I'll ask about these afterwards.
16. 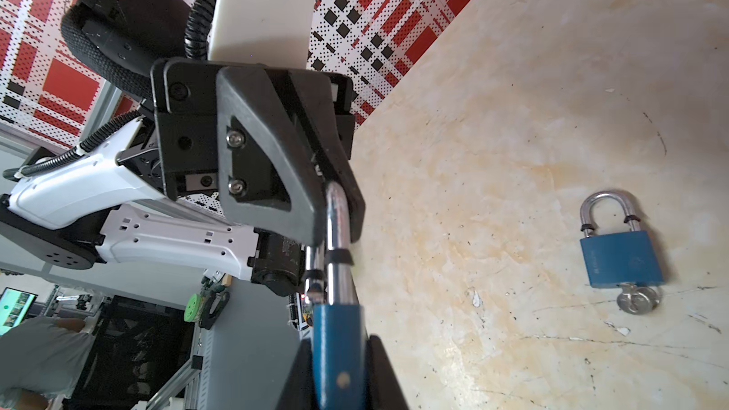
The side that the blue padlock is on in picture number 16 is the right.
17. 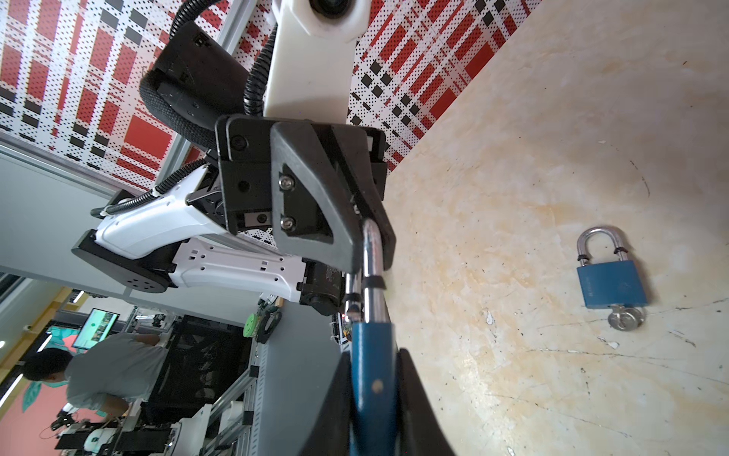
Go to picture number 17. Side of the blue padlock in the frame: right.
